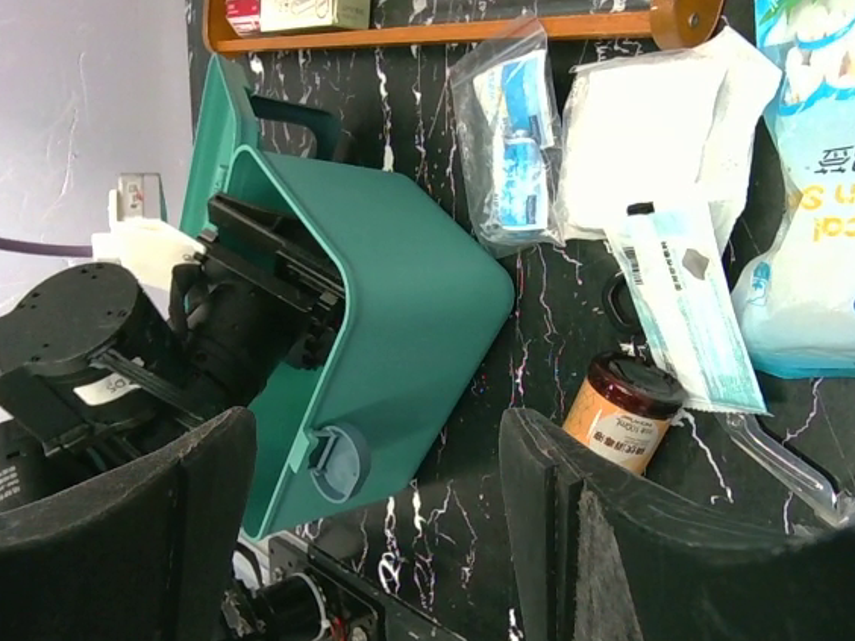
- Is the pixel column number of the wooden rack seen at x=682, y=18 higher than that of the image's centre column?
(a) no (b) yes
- b
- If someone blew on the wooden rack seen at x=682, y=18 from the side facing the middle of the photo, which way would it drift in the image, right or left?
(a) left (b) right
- b
